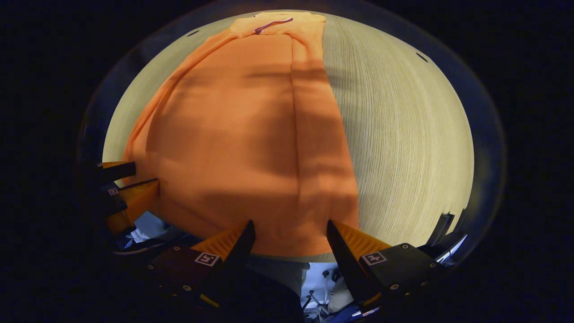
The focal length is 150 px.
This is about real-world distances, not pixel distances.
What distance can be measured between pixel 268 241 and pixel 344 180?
110 mm

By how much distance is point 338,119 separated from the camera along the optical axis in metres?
0.146

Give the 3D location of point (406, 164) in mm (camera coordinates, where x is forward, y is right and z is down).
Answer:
(139, 152, -1)

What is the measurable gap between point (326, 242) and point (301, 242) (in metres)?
0.028

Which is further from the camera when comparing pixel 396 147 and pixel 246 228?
pixel 396 147

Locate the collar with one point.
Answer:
[273, 23]

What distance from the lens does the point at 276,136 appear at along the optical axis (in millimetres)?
147

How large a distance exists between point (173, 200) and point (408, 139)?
32.2 cm

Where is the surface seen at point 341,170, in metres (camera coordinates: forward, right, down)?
(0.141, 0.055, 0.006)

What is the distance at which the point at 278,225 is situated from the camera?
0.135 m

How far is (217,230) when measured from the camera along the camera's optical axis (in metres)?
0.136

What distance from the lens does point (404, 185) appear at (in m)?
0.138

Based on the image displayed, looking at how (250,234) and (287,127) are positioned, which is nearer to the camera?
(250,234)

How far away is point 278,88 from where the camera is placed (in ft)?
0.496

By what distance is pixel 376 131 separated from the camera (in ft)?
0.469

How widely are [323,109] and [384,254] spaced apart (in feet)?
0.535

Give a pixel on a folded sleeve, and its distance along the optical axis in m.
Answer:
[318, 134], 0.144 m

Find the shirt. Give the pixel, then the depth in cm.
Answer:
(251, 134), 14.7 cm

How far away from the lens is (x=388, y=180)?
139 mm

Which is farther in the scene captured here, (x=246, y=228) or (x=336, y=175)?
(x=336, y=175)
